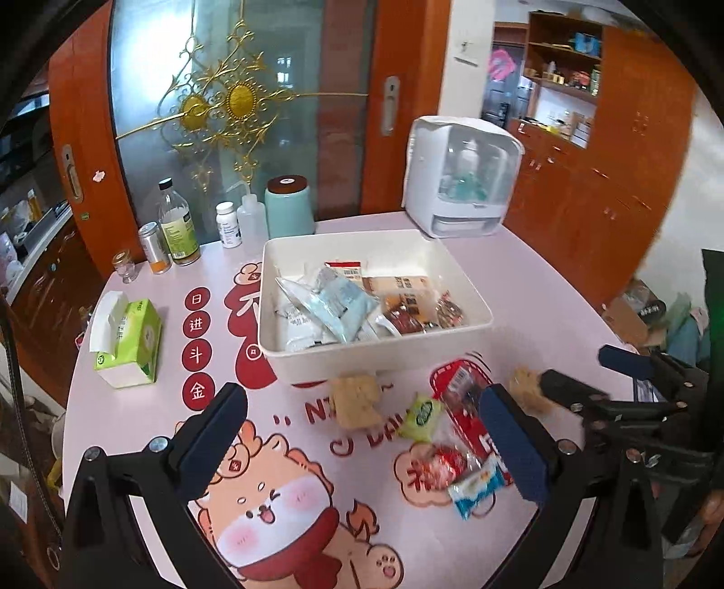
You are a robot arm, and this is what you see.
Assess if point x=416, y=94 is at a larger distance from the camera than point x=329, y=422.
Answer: Yes
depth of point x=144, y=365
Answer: 31.8 cm
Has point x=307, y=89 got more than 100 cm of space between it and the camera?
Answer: No
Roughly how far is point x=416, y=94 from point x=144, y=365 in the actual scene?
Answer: 79.9 cm
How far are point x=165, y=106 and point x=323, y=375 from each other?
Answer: 63.9 cm
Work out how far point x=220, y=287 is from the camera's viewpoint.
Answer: 49.9 cm
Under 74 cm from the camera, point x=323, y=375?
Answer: Yes
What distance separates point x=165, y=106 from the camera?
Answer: 36.6 cm
